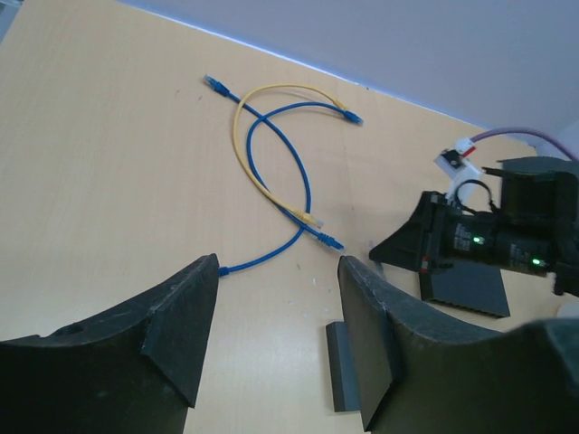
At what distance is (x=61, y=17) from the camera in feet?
1.58

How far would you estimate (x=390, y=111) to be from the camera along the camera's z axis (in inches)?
27.87

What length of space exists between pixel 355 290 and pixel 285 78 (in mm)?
581

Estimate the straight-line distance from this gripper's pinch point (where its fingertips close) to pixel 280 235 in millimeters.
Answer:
327

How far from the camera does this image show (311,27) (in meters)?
0.60

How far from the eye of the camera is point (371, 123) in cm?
66.5

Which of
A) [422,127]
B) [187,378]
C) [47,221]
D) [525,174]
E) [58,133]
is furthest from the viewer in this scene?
[422,127]

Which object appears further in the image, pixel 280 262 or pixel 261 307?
pixel 280 262

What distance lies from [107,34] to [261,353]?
487mm

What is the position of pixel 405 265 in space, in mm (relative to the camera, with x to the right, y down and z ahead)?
(142, 54, 442)

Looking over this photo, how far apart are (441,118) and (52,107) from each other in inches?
28.18

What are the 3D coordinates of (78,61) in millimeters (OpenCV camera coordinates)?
(-283, -212, 463)

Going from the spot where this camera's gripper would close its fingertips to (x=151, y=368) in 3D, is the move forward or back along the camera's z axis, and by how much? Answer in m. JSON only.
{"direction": "back", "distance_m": 0.070}

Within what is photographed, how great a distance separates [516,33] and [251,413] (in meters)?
0.74

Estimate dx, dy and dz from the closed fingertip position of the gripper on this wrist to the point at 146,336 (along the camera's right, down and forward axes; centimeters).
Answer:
(-2.6, 0.9, -7.3)

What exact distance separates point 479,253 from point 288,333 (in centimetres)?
23.6

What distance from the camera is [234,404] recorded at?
367mm

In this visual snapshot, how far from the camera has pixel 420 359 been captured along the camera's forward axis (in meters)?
0.06

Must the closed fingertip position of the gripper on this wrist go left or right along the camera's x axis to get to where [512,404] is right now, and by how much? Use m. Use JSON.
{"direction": "right", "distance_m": 0.031}

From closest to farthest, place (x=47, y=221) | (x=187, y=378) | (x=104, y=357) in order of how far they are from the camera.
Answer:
(x=104, y=357), (x=187, y=378), (x=47, y=221)

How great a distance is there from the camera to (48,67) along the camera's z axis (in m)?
0.44

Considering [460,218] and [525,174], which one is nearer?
[525,174]

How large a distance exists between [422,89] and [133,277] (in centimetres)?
65.8

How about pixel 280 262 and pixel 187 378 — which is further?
pixel 280 262

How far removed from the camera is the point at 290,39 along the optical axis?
0.62 m

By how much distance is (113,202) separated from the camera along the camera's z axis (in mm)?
405

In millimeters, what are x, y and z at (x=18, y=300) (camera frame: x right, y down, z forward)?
(-258, 74, 330)
